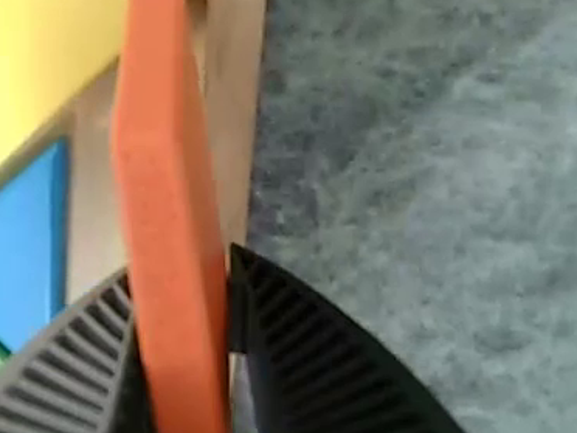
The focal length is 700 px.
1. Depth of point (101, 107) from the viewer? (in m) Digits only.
0.124
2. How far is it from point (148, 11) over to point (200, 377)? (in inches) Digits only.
2.1
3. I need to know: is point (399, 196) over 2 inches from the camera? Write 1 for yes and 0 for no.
1
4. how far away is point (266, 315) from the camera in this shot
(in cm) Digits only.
11.0
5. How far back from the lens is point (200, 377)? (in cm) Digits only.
9.7
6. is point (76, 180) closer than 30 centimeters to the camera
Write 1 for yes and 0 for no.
1
